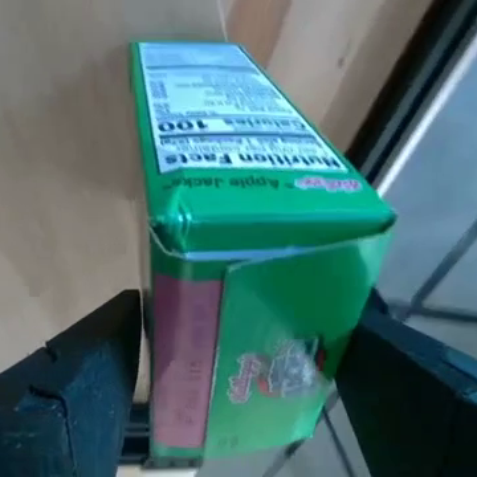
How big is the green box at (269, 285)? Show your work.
Physical size ≈ 10.1 cm
Edges: (259, 66), (277, 447)
Apparent size = √((277 - 259)² + (447 - 66)²) = 381 px
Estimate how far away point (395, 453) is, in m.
0.075
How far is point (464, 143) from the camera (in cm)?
136.2
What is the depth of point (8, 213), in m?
0.191
